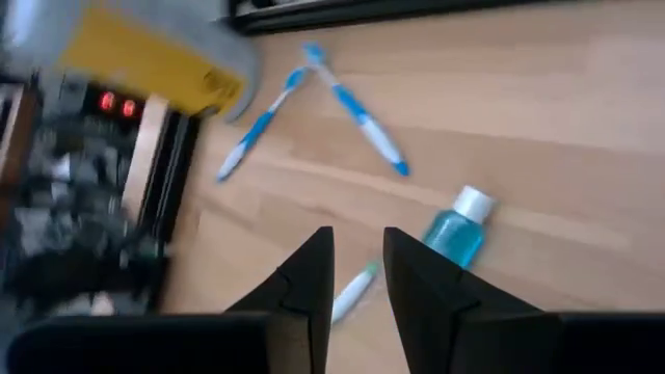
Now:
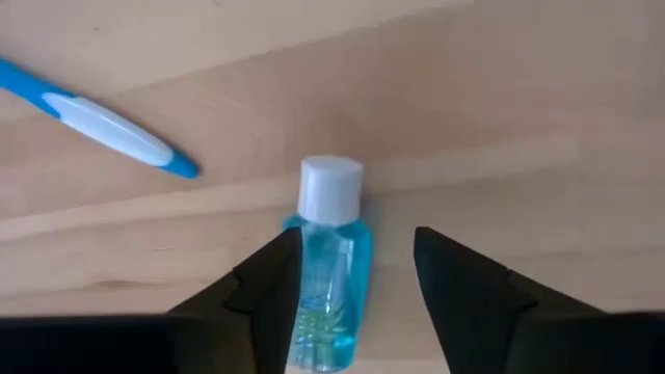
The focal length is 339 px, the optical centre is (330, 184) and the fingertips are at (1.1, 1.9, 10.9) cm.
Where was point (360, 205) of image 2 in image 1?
[483, 222]
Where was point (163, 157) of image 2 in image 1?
[397, 160]
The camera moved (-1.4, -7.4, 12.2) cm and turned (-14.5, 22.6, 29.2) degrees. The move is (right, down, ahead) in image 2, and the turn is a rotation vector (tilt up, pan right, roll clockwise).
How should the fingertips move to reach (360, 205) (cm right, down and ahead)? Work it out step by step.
Same point in image 1: (483, 222)
Lens distortion: small
With the camera's turn undone = (483, 222) rotated by (14.5, -22.6, -29.2) degrees = (325, 96)
Parallax in y = 96 − 205 = -109 px
Pixels from centre = 96 − 184 = -88 px
Depth = (focal length × move down − pixels from centre × move ahead) ÷ parallax = (339 × (-7.4) − (-88) × 12.2) ÷ (-109) = (-2508.6 − (-1073.6)) ÷ (-109) = -1435 ÷ (-109) = 13.2 cm
Right of the camera = (x − centre x) × depth ÷ focal length = (360 − 330) × 13.2 ÷ 339 = 1.2 cm
Down from the camera = (y − centre y) × depth ÷ focal length = (205 − 184) × 13.2 ÷ 339 = 0.8 cm
From the fingertips = (right, down, depth) − fingertips = (1.2, 0.8, 13.2) − (1.1, 1.9, 10.9) = (0.1, -1.1, 2.3) cm
If I closed now, would that point be between the fingertips? no
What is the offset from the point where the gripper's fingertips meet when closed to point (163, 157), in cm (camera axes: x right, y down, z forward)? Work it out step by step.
Same point in image 1: (397, 160)
Lens distortion: small
With the camera's turn undone = (397, 160) rotated by (14.5, -22.6, -29.2) degrees = (222, 75)
Parallax in y = 75 − 157 = -82 px
Pixels from centre = 75 − 184 = -109 px
Depth = (focal length × move down − pixels from centre × move ahead) ÷ parallax = (339 × (-7.4) − (-109) × 12.2) ÷ (-82) = (-2508.6 − (-1329.8)) ÷ (-82) = -1178.8 ÷ (-82) = 14.4 cm
Right of the camera = (x − centre x) × depth ÷ focal length = (163 − 330) × 14.4 ÷ 339 = -7.1 cm
Down from the camera = (y − centre y) × depth ÷ focal length = (157 − 184) × 14.4 ÷ 339 = -1.1 cm
From the fingertips = (right, down, depth) − fingertips = (-7.1, -1.1, 14.4) − (1.1, 1.9, 10.9) = (-8.2, -3.0, 3.5) cm
If I closed now, would that point be between the fingertips? no
